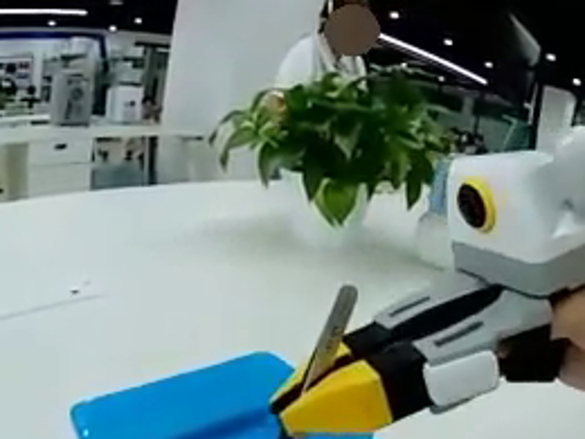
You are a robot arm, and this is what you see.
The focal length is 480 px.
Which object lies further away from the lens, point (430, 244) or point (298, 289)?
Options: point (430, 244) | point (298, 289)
point (430, 244)
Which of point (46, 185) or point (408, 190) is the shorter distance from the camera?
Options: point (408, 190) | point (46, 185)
point (408, 190)
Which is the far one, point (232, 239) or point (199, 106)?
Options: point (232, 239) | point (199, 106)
point (199, 106)
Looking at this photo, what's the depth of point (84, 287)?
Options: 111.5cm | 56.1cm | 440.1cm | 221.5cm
56.1cm
